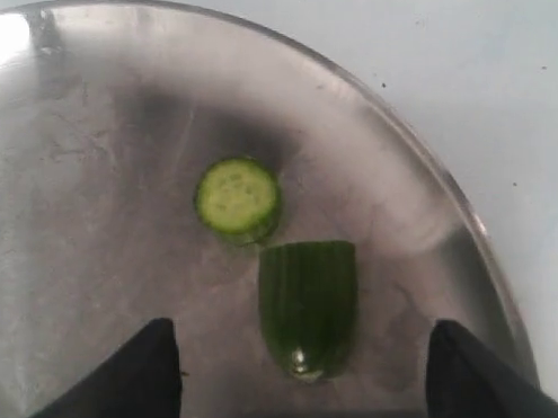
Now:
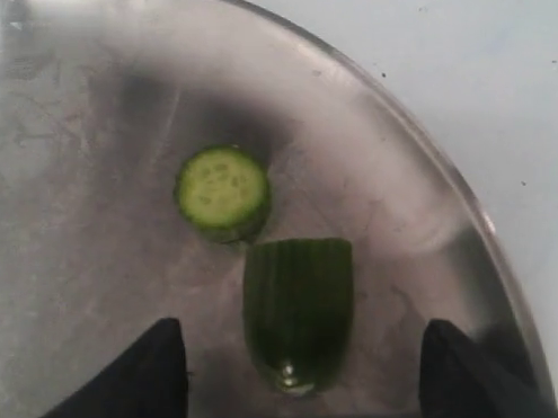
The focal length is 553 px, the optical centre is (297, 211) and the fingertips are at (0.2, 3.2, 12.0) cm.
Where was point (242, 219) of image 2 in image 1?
[256, 223]
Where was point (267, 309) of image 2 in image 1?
[280, 305]
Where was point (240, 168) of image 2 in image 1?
[253, 177]
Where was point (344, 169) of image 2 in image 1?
[348, 176]
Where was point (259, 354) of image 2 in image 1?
[274, 345]
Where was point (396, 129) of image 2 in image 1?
[394, 138]
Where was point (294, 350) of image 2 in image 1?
[304, 341]
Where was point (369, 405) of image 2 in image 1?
[374, 389]
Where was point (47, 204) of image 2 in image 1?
[81, 213]
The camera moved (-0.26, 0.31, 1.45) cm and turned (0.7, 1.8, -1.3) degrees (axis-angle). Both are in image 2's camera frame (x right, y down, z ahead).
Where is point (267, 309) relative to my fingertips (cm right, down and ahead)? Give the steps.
Match in image 1: (280, 305)
Lens distortion: small
Without the rotation = (280, 305) rotated by (-0.7, -1.8, 1.3) degrees = (260, 312)
Disparity in x = 260 - 267 = -7 px, too small to triangulate
Depth by eye ≈ 11.9 cm
Right of the camera = (x - centre x) * depth / focal length = (267 - 297) * 11.9 / 553 = -0.6 cm
Down from the camera = (y - centre y) * depth / focal length = (309 - 211) * 11.9 / 553 = 2.1 cm
From the fingertips = (right, down, depth) - fingertips = (-0.6, 2.1, 11.9) - (0.2, 3.2, 12.0) = (-0.8, -1.1, -0.1) cm
Would the fingertips close on that exact spot? maybe
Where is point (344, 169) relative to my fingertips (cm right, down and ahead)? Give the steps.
Match in image 1: (348, 176)
Lens distortion: small
Without the rotation = (348, 176) rotated by (-0.7, -1.8, 1.3) degrees = (331, 184)
Disparity in y = 184 - 169 = 15 px
Pixels from centre = 184 - 211 = -27 px
Depth = (focal length * move down - pixels from centre * move ahead) / disparity = (553 * 0.31 - (-27) * 1.45) / 15 = (171.43 - (-39.15)) / 15 = 210.58 / 15 = 14.0 cm
Right of the camera = (x - centre x) * depth / focal length = (344 - 297) * 14.0 / 553 = 1.2 cm
Down from the camera = (y - centre y) * depth / focal length = (169 - 211) * 14.0 / 553 = -1.1 cm
From the fingertips = (right, down, depth) - fingertips = (1.2, -1.1, 14.0) - (0.2, 3.2, 12.0) = (1.0, -4.3, 2.0) cm
Would the fingertips close on that exact spot? no
